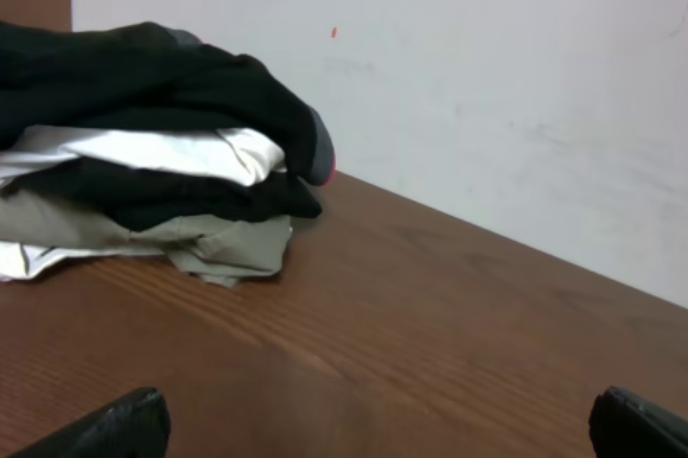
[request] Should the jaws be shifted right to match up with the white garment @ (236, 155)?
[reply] Nope.
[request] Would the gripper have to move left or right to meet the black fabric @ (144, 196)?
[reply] Going by the photo, left.
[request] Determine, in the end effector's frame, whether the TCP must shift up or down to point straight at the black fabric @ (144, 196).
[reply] Go down.
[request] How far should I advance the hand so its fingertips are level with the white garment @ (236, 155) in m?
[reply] 0.267 metres or so.
